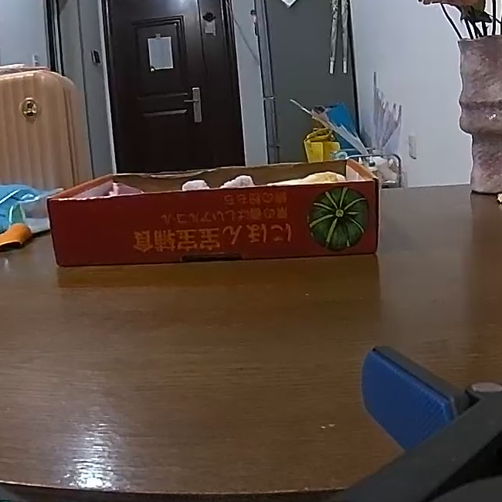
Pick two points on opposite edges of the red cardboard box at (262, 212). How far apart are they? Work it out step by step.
Physical size ≈ 31.9 cm
Opposite edges: (51, 225), (377, 205)
Size in the image = √((377 − 51)² + (225 − 205)²) = 327 px
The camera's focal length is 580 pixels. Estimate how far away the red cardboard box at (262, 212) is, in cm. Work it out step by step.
Distance from the camera = focal length × physical size ÷ size in the image = 580 × 31.9 ÷ 327 = 56.6 cm
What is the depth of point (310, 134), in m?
3.052
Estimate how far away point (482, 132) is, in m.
0.776
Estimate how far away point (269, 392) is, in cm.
28.5
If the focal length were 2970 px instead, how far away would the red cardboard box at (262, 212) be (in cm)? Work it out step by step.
Distance from the camera = focal length × physical size ÷ size in the image = 2970 × 31.9 ÷ 327 = 289.7 cm
